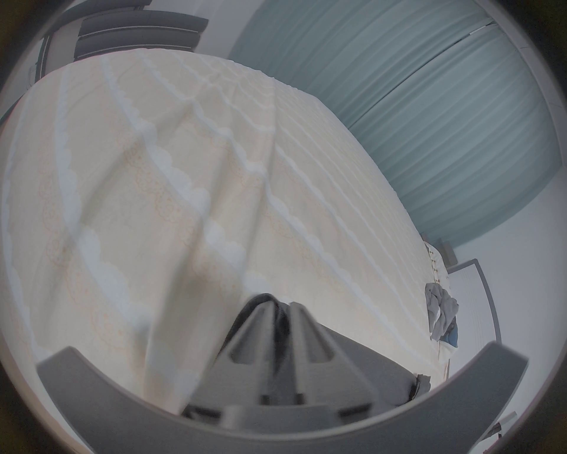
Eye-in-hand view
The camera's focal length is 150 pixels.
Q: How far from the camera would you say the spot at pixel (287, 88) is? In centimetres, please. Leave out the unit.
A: 51.9
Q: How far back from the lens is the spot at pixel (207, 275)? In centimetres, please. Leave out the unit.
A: 9.1
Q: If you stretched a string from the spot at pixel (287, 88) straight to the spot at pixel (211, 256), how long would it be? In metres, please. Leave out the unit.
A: 0.753
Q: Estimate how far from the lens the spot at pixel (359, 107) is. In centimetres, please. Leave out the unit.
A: 95.0
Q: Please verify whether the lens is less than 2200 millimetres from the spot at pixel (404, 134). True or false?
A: true
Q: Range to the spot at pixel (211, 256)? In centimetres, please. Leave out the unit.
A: 9.7
